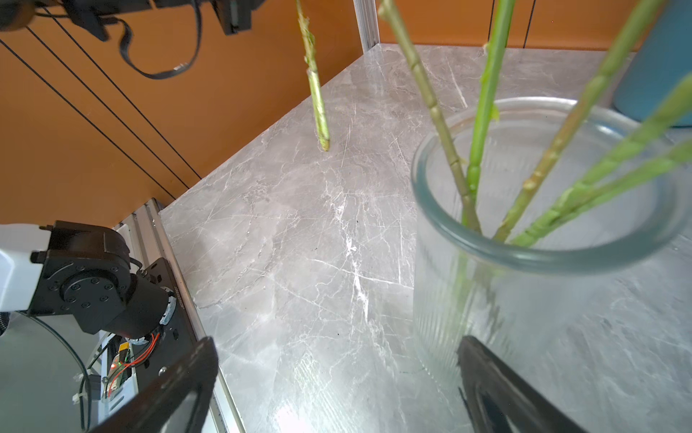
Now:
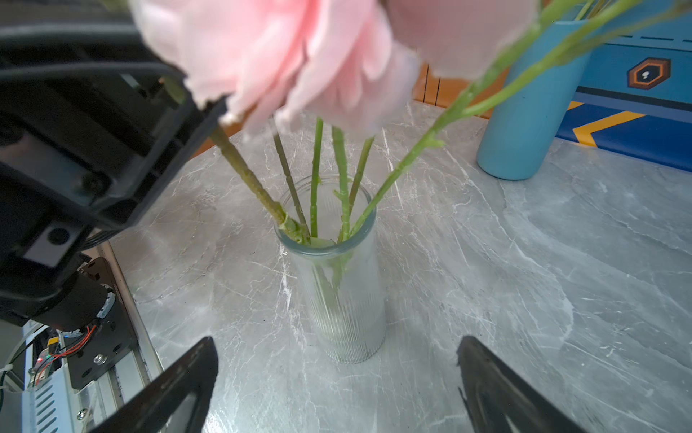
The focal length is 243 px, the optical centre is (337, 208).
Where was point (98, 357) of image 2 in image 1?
[163, 370]
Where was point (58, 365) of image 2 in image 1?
[128, 375]
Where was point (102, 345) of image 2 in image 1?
[166, 356]
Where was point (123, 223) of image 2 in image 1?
moved
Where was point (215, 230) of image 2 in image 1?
[271, 223]
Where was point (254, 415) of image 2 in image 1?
out of view
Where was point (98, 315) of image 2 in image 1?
[161, 322]
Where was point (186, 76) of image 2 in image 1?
moved
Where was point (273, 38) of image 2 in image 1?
moved
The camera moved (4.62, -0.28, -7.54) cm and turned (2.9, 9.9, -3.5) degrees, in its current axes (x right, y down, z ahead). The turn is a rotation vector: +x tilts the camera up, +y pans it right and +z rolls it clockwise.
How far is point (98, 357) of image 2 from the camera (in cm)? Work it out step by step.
In image 1: (163, 370)
Lens distortion: small, but non-square pixels can throw off triangulation
Depth: about 30.6 cm
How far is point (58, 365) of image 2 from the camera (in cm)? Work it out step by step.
In image 1: (128, 375)
Lens distortion: small, but non-square pixels can throw off triangulation
Depth: about 31.7 cm
